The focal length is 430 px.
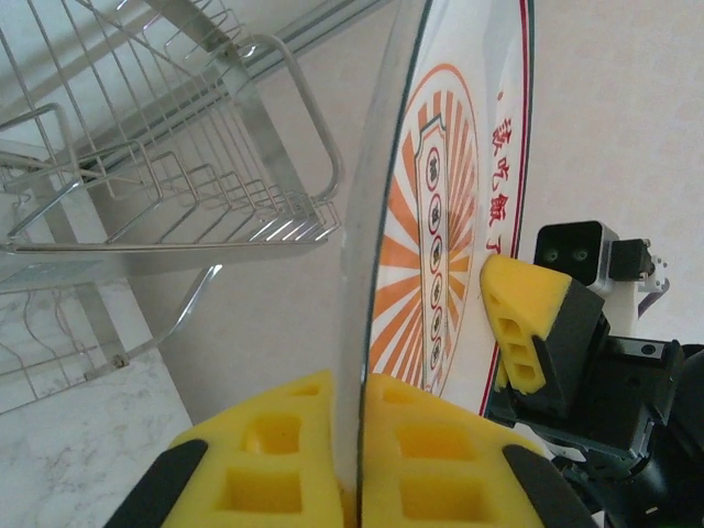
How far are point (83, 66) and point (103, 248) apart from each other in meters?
0.483

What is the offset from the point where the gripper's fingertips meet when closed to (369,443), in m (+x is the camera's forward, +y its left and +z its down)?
(-0.032, -0.002, -0.003)

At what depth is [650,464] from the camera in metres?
0.235

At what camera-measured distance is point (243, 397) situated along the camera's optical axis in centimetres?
71.6

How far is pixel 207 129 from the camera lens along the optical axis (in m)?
0.705

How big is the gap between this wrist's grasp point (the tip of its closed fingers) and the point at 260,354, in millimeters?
638

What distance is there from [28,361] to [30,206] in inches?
7.95

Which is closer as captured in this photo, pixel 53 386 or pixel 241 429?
pixel 241 429

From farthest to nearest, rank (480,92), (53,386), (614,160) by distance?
1. (614,160)
2. (53,386)
3. (480,92)

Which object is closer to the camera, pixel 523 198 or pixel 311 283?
pixel 523 198

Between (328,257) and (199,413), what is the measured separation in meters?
0.331

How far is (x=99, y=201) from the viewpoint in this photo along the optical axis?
0.719m

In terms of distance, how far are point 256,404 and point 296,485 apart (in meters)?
0.021

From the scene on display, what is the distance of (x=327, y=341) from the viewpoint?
678 mm

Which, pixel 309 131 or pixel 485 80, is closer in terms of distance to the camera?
pixel 485 80

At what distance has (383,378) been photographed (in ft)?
0.287

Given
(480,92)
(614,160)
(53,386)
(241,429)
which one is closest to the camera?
(241,429)

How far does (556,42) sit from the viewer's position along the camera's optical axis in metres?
0.575

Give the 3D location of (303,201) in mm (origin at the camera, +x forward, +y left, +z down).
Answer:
(459, 51, -64)

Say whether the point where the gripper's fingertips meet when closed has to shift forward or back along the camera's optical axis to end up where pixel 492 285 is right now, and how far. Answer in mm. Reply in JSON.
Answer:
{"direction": "forward", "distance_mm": 91}

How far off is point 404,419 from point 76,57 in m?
0.597

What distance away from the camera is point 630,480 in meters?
0.237

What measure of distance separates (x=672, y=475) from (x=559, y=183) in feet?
1.402

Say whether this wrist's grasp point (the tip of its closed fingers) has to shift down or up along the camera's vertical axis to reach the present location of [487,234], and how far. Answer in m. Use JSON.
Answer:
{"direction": "up", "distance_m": 0.041}

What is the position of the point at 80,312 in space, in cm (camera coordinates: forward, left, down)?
(53.5, 33.8, 6.4)

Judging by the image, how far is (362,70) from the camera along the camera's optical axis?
2.085ft

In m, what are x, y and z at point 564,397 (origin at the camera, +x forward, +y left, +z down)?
(0.188, -0.094, 0.060)
